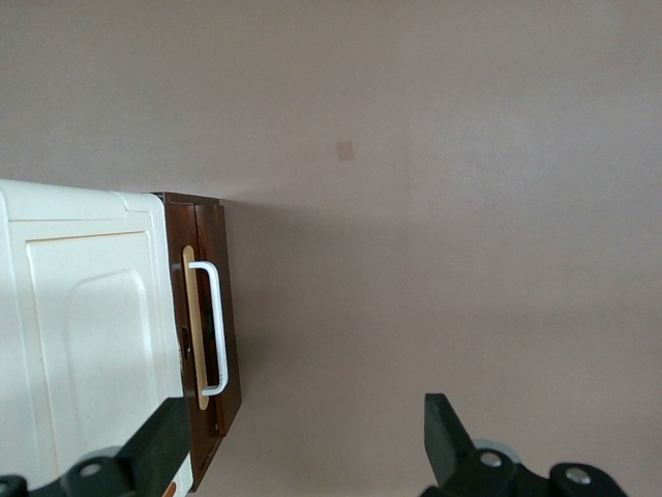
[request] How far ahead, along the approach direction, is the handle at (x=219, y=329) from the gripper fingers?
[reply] 32.2 centimeters
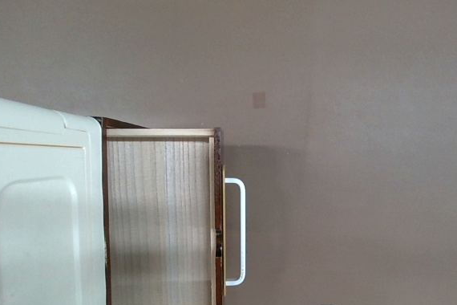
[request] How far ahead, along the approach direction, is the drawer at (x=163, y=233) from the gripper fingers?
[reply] 31.3 centimeters
